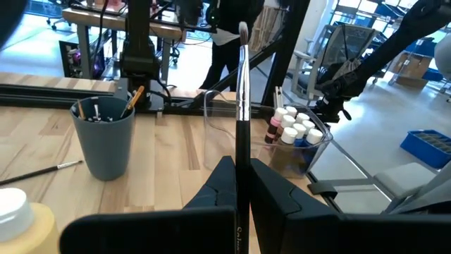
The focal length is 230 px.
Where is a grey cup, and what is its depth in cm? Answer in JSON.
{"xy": [103, 137], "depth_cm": 32.2}
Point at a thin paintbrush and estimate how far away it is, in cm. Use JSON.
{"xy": [243, 85], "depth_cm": 9.5}
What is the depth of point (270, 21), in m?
4.796
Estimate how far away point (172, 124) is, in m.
0.569
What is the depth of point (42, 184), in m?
0.350
